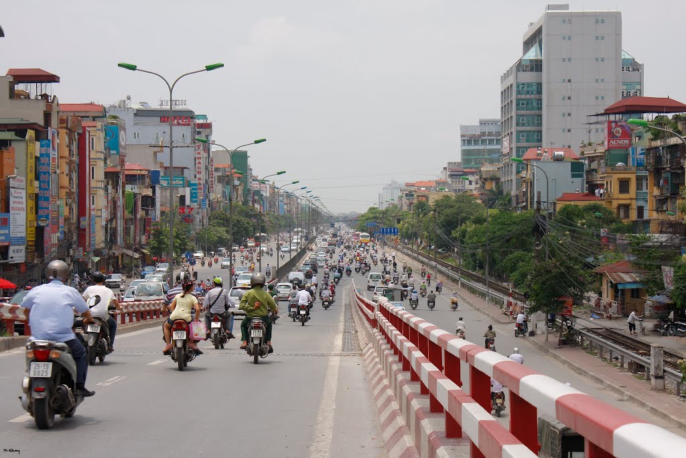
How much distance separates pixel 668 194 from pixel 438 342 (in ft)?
221

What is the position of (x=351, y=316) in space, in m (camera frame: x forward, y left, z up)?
(44.31, -0.43, -4.42)

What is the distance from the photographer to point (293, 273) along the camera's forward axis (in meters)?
74.4

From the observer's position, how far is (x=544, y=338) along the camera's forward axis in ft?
139

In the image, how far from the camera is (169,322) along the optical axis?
1362 cm

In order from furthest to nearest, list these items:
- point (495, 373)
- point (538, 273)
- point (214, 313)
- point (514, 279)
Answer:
1. point (514, 279)
2. point (538, 273)
3. point (214, 313)
4. point (495, 373)

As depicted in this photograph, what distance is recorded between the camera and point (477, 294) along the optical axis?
70562 millimetres

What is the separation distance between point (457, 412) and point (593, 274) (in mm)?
53585

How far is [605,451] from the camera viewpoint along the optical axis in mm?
2465

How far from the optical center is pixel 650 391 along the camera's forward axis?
84.3 feet

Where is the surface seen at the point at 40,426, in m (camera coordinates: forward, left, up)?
(7.93, 2.75, -1.79)

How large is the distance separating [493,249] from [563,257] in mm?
34999

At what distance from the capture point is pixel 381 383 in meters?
10.9

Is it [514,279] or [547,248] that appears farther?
[514,279]

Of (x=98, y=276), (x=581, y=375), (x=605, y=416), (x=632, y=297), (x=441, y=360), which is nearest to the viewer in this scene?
(x=605, y=416)

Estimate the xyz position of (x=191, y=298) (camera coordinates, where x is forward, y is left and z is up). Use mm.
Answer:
(13430, 2326, -1073)

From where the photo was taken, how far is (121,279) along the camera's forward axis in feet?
222

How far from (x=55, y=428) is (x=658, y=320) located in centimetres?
4387

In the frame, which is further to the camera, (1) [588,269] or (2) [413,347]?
(1) [588,269]

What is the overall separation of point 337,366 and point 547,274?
28.0 metres

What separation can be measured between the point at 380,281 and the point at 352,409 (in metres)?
66.3

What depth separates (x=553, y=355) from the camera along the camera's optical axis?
36438mm
